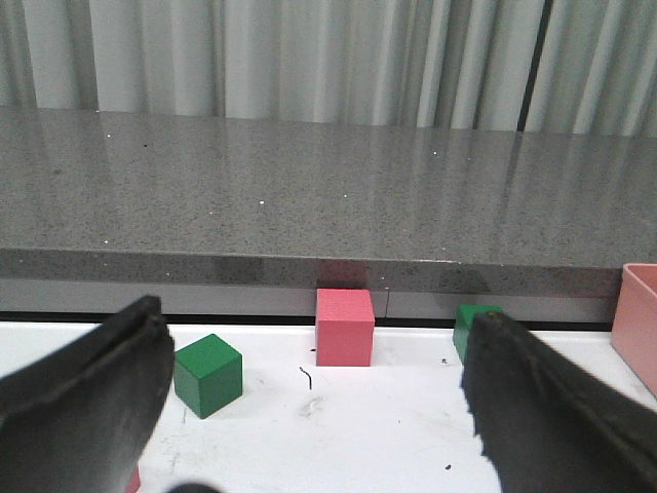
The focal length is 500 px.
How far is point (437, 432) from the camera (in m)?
0.470
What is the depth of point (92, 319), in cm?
59.7
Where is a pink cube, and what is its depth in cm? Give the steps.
Location: (345, 313)
Opposite edges: (345, 290), (345, 365)
Size in pixels = 365 - 290 = 75 px
True size ≈ 8.0 cm
Distance from the camera = focal length * true size / size in pixels = 500 * 8.0 / 75 = 53.3 cm
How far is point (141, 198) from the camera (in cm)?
69.0
